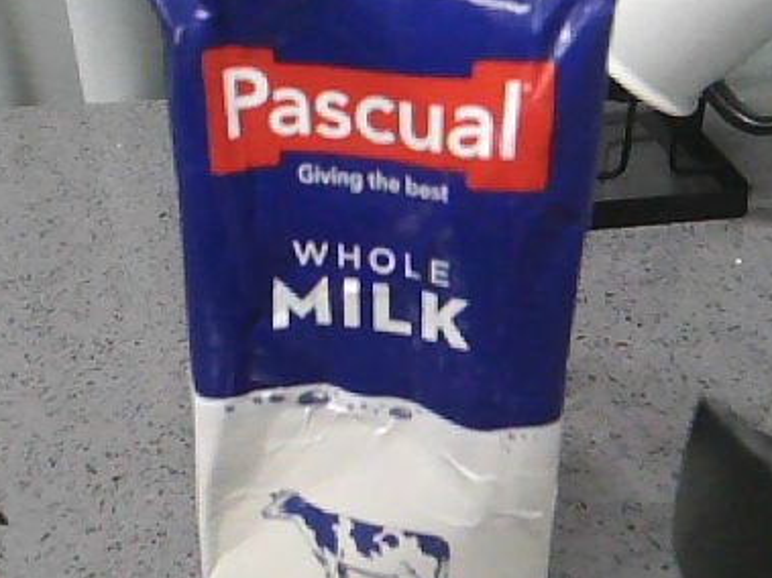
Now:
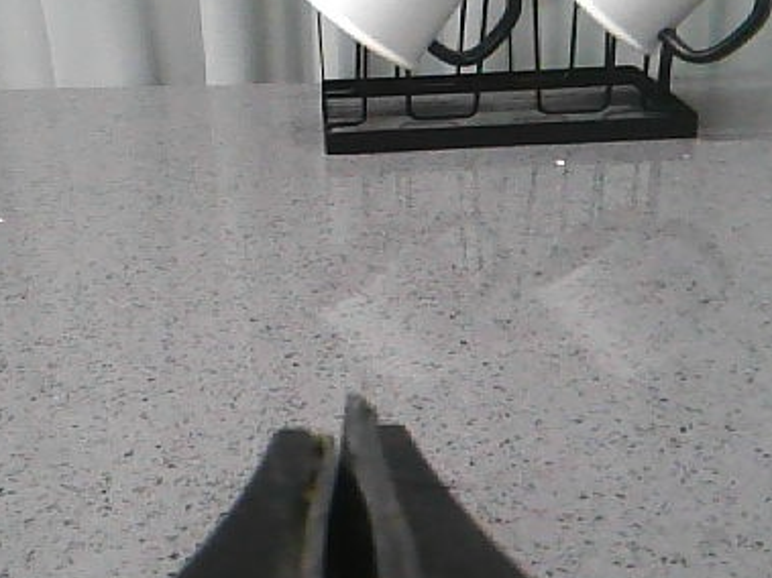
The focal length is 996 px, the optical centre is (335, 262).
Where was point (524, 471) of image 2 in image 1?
out of view
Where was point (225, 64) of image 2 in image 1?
[108, 82]
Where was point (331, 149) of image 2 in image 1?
hidden
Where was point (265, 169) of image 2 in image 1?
[156, 299]
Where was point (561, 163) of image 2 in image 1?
hidden
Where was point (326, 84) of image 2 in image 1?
hidden
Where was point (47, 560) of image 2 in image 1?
out of view
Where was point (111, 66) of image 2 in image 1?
out of view
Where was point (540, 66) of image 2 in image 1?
hidden
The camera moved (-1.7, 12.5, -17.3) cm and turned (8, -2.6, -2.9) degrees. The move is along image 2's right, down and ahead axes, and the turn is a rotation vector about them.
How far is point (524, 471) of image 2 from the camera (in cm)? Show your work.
Match in image 1: out of view, so can't triangulate
Depth ~ 30.9 cm
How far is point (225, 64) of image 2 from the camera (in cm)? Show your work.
Match in image 1: (108, 82)
Lens distortion: small
With the camera's turn undone = (108, 82) rotated by (-8, 2.6, 2.9) degrees = (164, 214)
Disparity in y = 214 - 64 = 150 px
Pixels from centre = 214 - 262 = -48 px
Depth = (focal length * move down - pixels from centre * move ahead) / disparity = (996 * 12.5 - (-48) * (-17.3)) / 150 = (12450 - 830.4) / 150 = 11619.6 / 150 = 77.5 cm
